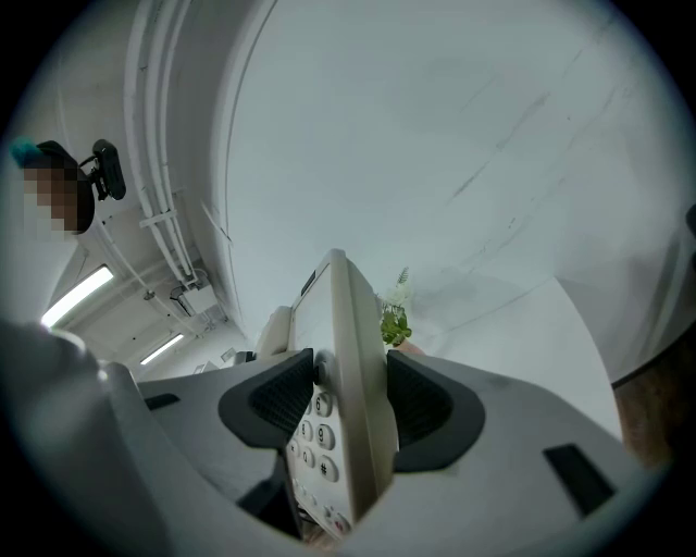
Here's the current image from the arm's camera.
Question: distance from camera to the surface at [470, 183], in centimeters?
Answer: 27.5

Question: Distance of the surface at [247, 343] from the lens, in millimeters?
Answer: 4611

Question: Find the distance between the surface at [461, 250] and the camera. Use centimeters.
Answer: 35.2

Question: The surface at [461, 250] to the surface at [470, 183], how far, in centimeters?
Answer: 15.8

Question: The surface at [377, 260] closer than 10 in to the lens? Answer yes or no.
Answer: no

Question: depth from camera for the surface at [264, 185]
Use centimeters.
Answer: 66.4

